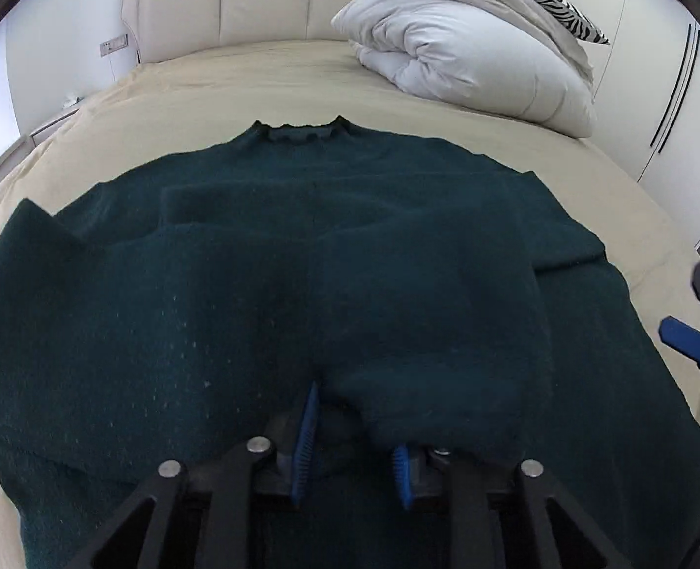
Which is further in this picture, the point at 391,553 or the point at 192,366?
the point at 192,366

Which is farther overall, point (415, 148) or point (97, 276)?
point (415, 148)

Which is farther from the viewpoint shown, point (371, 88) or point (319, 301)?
point (371, 88)

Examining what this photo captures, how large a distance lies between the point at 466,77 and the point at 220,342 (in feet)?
1.760

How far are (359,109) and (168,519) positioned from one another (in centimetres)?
43.3

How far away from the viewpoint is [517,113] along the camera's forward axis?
48.0cm

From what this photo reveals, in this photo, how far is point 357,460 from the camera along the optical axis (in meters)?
0.106

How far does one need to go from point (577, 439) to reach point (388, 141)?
11.34 inches

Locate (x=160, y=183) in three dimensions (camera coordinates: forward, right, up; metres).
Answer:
(0.206, -0.158, 0.088)

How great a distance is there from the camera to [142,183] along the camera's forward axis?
0.683 feet

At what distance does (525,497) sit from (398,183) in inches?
7.86

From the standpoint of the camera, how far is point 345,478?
0.102 m

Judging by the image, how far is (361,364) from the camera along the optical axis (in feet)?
0.417

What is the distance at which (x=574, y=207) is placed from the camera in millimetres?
288

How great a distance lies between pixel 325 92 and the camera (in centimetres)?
40.9

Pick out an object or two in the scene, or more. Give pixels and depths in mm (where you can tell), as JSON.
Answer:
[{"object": "bed", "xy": [210, 76], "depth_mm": 503}, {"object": "green sweater", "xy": [199, 285]}]

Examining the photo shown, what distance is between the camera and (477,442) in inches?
3.08

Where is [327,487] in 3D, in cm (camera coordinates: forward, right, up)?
(9.9, -0.9, -7.9)
